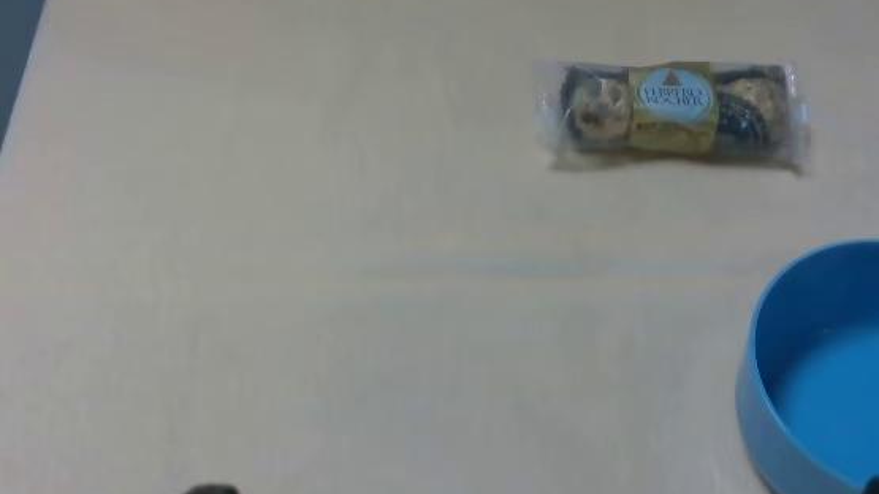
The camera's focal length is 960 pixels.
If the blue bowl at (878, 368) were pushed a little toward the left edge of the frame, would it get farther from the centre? No
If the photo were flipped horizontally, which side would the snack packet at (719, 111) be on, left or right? Left
